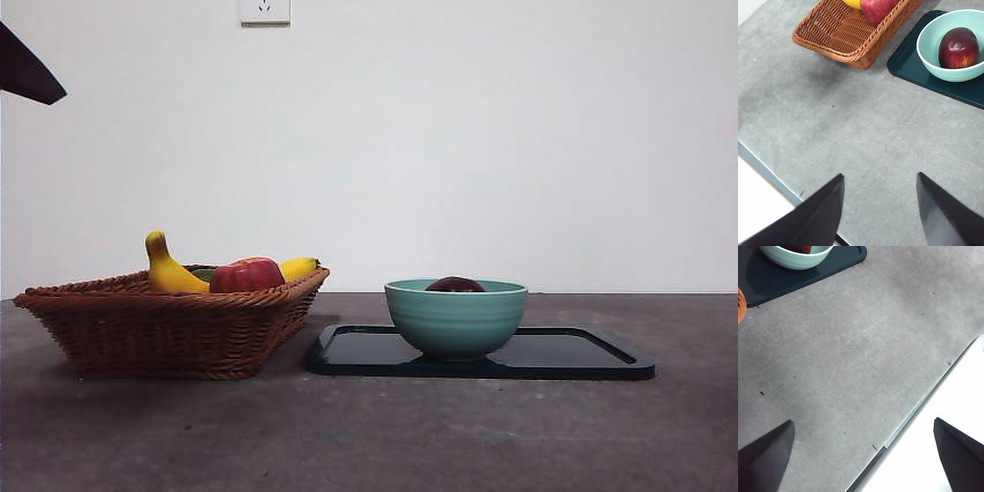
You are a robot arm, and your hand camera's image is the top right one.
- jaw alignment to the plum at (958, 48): right 11.0 centimetres / up 5.2 centimetres
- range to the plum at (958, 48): 32.8 centimetres
